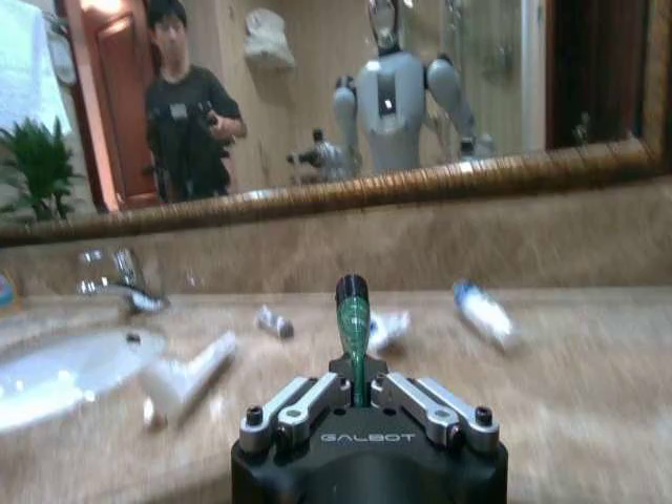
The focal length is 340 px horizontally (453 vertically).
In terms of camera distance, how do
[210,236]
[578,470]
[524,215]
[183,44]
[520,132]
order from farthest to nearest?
[520,132]
[183,44]
[210,236]
[524,215]
[578,470]

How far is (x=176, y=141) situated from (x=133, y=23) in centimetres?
103.7

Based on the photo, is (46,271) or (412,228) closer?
(412,228)

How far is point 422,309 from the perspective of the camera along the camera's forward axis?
0.596 meters

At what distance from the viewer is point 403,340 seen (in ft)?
1.681

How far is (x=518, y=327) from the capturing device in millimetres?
488

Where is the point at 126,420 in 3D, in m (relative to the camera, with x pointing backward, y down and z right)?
(-0.438, 0.156, -0.275)

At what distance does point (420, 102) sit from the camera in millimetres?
1356

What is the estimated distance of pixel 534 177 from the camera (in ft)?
1.811

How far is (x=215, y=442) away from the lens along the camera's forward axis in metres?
0.378

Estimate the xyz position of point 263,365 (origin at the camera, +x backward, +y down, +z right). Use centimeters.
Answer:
(-51.4, 12.1, -11.5)

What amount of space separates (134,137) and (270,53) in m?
1.060

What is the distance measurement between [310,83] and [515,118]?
1.623 meters

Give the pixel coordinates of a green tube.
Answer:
[355,326]

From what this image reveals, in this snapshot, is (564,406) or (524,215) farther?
(524,215)

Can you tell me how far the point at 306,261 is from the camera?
28.82 inches

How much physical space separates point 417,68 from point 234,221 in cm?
91.8

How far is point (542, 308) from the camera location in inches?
20.60
